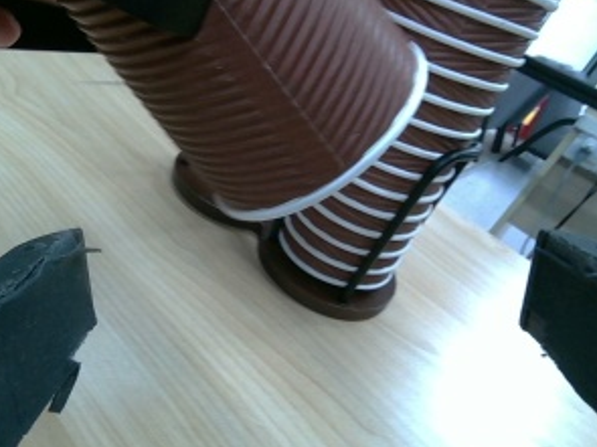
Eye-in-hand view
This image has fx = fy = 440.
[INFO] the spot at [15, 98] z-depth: 0.352 m.
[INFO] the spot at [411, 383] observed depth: 0.275 m.
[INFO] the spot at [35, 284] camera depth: 0.065 m.
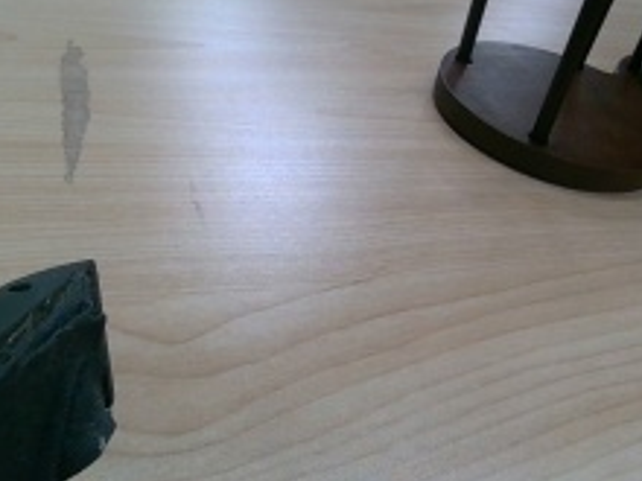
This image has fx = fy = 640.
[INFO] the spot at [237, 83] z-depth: 0.259 m.
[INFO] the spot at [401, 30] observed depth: 0.336 m.
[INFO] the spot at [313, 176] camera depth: 0.217 m.
